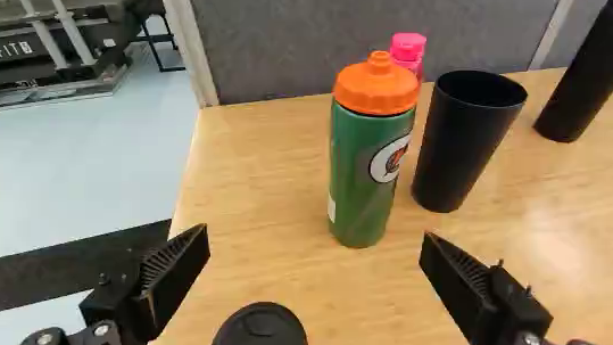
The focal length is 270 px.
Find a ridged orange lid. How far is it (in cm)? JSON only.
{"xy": [378, 85], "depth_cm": 20.7}
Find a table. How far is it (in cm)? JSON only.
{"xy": [280, 157], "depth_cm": 46.8}
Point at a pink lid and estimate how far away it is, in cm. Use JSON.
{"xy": [409, 49], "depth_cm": 38.1}
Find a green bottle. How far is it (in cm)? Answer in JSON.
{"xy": [361, 181], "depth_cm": 25.6}
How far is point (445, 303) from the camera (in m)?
0.15
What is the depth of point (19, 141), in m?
1.77
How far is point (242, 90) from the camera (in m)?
0.62
